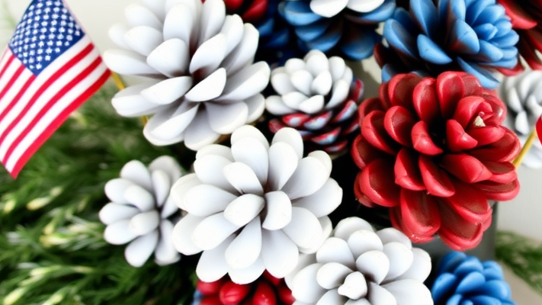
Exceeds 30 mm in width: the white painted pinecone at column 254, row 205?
Yes.
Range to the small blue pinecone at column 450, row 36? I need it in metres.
0.331 m.
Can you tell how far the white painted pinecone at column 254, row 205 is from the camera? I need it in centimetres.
Estimated at 30.3 cm.
